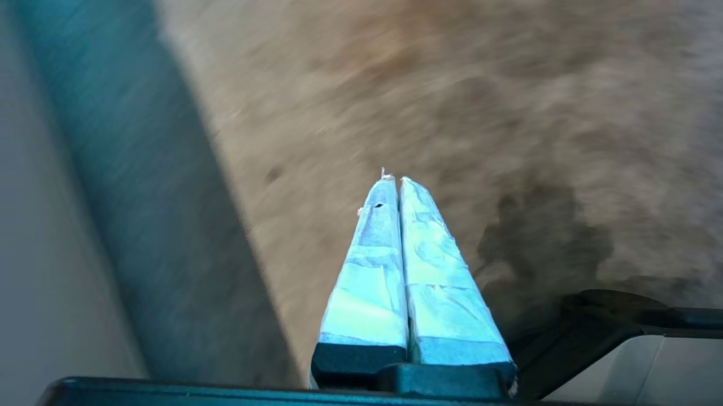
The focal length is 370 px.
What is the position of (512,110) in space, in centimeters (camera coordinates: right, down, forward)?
(22.5, -14.9, 54.5)

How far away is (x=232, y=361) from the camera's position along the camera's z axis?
57.0cm

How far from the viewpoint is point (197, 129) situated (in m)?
0.550

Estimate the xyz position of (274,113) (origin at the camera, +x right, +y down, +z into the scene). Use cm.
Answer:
(-13.2, -14.5, 54.9)

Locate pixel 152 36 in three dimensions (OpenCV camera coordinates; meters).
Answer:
(-0.315, -0.261, 0.544)

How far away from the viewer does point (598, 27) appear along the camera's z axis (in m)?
0.536

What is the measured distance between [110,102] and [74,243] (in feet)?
0.724

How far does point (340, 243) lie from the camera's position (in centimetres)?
55.8

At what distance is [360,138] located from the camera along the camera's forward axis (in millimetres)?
550

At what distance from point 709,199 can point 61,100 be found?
99.4cm

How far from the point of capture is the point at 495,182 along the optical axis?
21.68 inches

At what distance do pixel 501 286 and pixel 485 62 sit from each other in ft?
1.109

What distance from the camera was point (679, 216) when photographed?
0.548 meters

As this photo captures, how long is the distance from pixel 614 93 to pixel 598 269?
0.267 metres

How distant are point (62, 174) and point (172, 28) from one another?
0.919 feet

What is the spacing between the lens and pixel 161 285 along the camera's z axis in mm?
564

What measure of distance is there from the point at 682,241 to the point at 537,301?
23.6cm

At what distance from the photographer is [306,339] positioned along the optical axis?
1.862 ft
